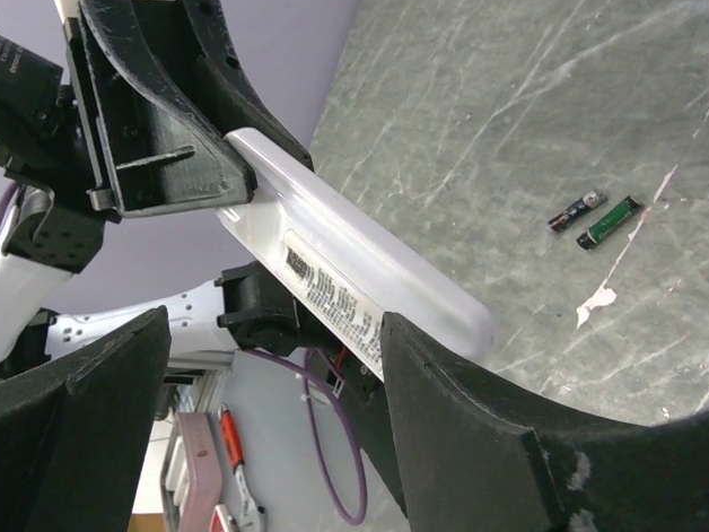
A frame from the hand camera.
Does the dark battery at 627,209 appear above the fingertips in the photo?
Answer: yep
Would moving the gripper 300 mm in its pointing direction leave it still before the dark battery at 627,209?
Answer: nope
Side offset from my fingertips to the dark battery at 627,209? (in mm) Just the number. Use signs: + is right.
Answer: 216
